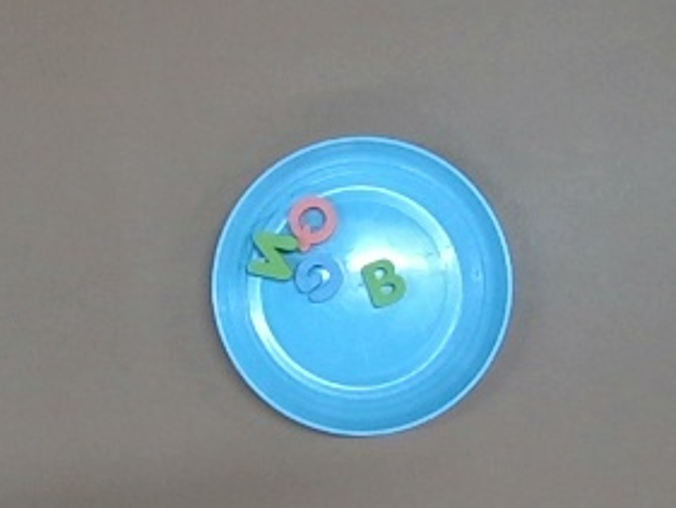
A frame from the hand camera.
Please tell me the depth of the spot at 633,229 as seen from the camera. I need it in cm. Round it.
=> About 64 centimetres
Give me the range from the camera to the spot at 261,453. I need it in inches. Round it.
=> About 25 inches
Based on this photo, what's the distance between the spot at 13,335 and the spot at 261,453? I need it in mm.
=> About 193 millimetres
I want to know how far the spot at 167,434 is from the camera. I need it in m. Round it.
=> About 0.63 metres
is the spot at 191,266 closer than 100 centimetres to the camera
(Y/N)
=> Y
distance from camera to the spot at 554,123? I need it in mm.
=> About 652 millimetres
